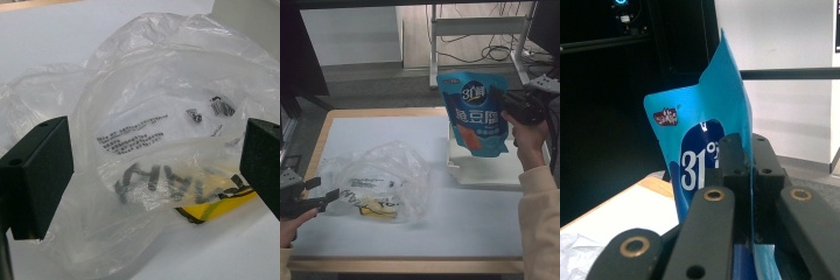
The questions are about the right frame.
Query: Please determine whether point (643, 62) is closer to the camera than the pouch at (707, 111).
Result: No
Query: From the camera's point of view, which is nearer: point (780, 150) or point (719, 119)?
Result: Point (719, 119)
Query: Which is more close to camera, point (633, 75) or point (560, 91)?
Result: Point (560, 91)
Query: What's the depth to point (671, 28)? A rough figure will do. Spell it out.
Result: One hundred thirty-nine centimetres
